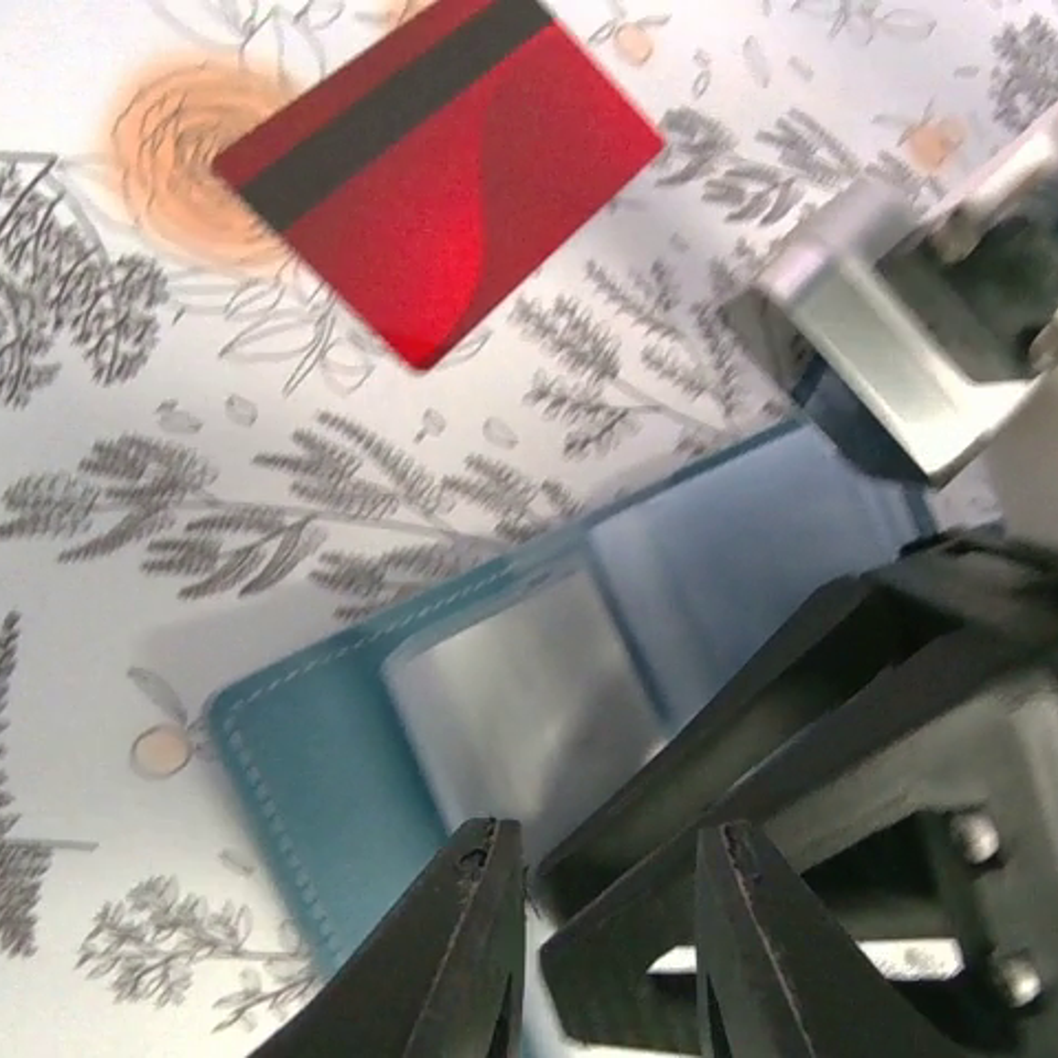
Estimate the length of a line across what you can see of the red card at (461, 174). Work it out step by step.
Real span ≈ 5.3 cm
Endpoints: (353, 60), (542, 261)
Apparent span = √((542 − 353)² + (261 − 60)²) = 276 px
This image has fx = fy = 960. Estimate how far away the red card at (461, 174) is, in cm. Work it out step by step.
Distance from the camera = focal length × real span ÷ apparent span = 960 × 5.3 ÷ 276 = 18.4 cm
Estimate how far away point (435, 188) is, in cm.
19.0
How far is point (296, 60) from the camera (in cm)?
18.3
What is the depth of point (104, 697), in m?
0.15
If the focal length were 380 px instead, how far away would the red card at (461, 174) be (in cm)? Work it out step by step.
Distance from the camera = focal length × real span ÷ apparent span = 380 × 5.3 ÷ 276 = 7.3 cm
